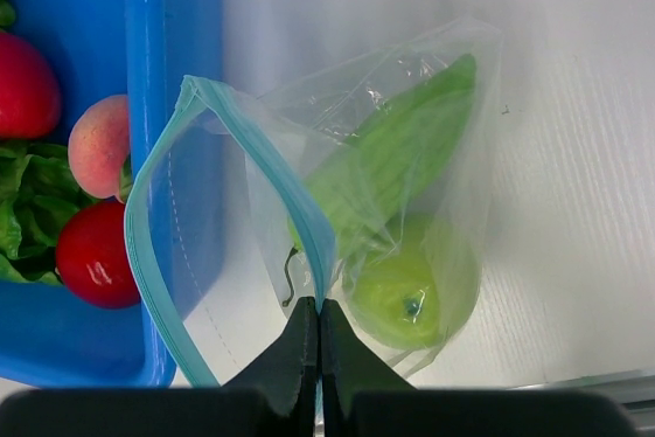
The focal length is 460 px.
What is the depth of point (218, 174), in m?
0.32
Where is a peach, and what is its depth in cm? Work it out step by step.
Position in the image: (100, 137)
Edge pixels: (98, 102), (98, 198)
Size in pixels = 198 − 102 = 96 px
Real size ≈ 5.9 cm
Depth = focal length × real size / size in pixels = 460 × 5.9 / 96 = 28.3 cm
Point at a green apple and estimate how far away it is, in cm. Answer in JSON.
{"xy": [411, 289], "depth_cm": 26.0}
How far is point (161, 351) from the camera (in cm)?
24.3
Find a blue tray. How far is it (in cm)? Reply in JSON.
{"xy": [28, 333], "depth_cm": 29.9}
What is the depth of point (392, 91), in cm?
28.3
